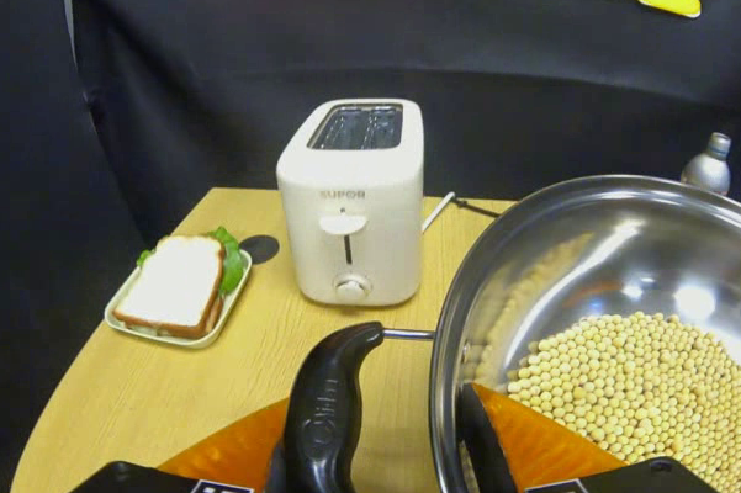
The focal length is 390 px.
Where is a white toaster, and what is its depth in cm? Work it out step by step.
Position in the image: (352, 157)
Edge pixels: (282, 202), (422, 202)
Size in the image = 422 − 282 = 140 px
Real size ≈ 11.1 cm
Depth = focal length × real size ÷ size in the image = 390 × 11.1 ÷ 140 = 30.9 cm
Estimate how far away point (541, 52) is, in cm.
50.3
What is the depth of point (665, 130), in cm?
55.6
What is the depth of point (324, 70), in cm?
52.5
